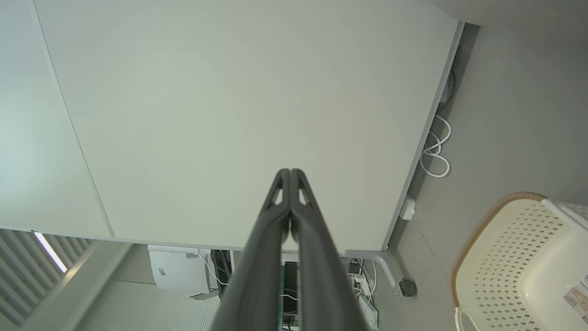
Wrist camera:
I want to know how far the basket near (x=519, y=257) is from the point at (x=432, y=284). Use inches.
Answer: 15.8
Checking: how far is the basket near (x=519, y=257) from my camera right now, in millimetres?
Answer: 423
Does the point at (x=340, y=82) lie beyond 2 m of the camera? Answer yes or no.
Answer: No
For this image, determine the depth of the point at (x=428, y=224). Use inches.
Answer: 31.4
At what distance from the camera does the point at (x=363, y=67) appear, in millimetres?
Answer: 639
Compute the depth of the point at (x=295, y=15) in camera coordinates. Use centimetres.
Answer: 58.0
